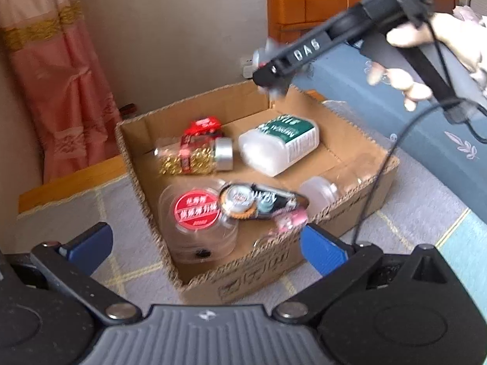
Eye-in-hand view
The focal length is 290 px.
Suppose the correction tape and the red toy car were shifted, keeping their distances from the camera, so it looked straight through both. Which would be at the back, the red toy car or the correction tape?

The red toy car

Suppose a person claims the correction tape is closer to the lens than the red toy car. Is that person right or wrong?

Right

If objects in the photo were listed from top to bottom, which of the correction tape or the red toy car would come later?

The correction tape

